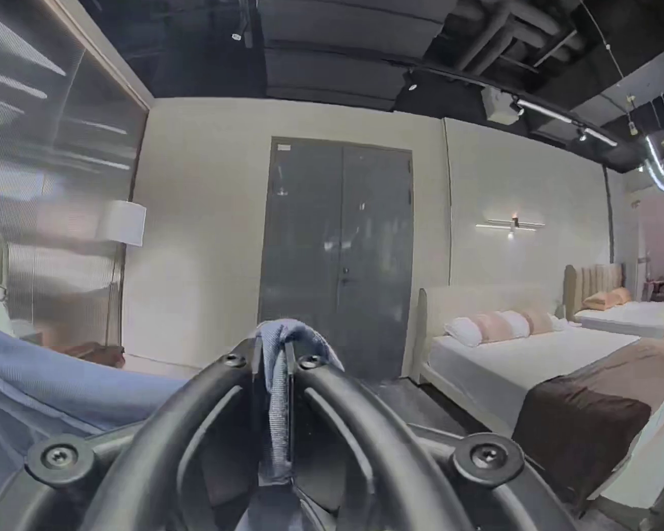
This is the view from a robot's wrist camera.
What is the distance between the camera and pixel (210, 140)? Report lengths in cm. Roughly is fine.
That's 246 cm.
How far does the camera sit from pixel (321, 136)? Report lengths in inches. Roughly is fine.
Around 104 in.
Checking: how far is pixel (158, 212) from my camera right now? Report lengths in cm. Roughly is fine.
Close to 238 cm.
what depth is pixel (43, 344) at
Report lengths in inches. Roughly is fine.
That's 48 in.
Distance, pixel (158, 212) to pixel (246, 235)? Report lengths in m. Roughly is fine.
About 0.91 m, straight-line.
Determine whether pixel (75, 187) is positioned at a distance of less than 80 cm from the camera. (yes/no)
no
